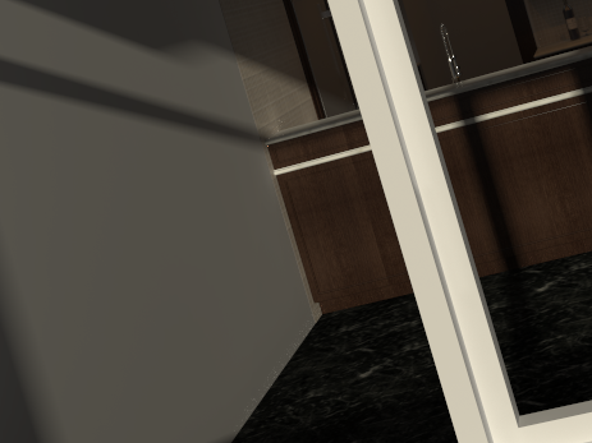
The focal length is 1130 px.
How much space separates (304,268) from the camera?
6721 millimetres

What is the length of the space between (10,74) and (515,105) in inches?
119

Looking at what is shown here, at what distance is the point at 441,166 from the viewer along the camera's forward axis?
8.19 ft

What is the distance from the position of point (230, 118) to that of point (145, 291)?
161 centimetres

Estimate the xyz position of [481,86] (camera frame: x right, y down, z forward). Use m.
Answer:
(1.02, -0.74, 6.17)

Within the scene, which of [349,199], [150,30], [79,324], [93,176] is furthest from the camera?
[349,199]

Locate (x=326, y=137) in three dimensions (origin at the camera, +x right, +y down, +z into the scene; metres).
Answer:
(0.17, -0.48, 6.50)

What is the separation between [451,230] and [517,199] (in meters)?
3.89

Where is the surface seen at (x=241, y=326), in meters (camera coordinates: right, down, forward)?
(-0.26, 0.49, 5.66)

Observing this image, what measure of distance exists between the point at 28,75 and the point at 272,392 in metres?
2.21

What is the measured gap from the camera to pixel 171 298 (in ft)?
16.4

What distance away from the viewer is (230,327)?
5540mm

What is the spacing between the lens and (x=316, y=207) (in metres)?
6.62

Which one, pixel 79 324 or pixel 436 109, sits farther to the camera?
pixel 436 109

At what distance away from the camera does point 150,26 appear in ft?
17.7

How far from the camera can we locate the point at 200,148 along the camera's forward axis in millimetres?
5653

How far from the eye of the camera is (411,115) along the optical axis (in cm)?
248

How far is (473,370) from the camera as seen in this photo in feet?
8.51

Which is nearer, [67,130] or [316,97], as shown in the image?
[67,130]

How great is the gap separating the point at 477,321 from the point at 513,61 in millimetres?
10666

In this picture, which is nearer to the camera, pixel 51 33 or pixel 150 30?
pixel 51 33

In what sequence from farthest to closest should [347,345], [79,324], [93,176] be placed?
[347,345], [93,176], [79,324]

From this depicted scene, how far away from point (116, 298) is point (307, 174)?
223cm
